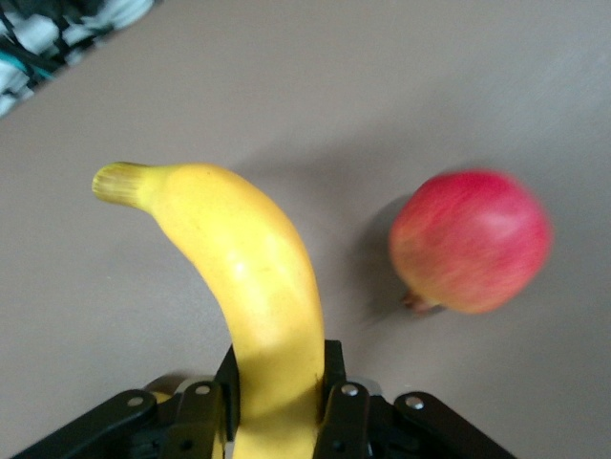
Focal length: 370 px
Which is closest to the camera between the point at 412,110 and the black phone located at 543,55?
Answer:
Not visible
Which is farther away in this picture, the point at 578,396 or the point at 287,224?
Answer:
The point at 578,396
Along the viewing direction, how far away is the point at 308,295?
Answer:
13.1 centimeters
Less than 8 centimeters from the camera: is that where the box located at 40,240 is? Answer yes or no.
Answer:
Box not visible
